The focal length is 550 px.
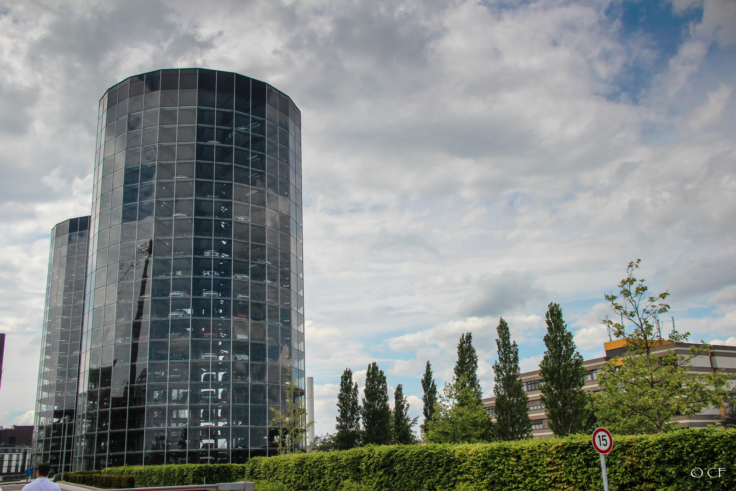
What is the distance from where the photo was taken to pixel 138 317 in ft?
145

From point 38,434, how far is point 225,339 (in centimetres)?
4439

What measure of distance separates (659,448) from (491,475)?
5.83 meters

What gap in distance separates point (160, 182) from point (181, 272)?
8259 millimetres

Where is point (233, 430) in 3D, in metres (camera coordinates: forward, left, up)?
(42.59, 10.35, -14.26)

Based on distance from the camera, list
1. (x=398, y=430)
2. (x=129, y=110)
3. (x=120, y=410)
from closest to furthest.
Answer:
1. (x=120, y=410)
2. (x=129, y=110)
3. (x=398, y=430)

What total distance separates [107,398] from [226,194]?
18813 mm

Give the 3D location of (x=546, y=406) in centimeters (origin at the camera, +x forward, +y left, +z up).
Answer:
(4972, -1604, -1445)

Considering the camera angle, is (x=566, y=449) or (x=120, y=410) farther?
(x=120, y=410)

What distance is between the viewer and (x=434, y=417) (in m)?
59.3

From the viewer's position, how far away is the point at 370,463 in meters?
23.4

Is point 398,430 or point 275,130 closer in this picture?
point 275,130

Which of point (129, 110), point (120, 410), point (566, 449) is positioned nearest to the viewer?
point (566, 449)

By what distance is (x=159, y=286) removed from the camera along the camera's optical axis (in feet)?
146

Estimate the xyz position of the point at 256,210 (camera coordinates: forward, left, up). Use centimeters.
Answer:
(4884, 980, 312)

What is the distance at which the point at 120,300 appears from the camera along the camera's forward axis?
4522 cm

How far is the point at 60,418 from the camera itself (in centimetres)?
7175

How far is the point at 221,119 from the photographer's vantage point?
162ft

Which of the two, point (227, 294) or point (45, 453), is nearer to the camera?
point (227, 294)

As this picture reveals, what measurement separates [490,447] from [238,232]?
3349cm

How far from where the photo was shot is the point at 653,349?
7912 centimetres

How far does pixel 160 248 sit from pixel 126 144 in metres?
10.8

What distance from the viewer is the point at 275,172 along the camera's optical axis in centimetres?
5119
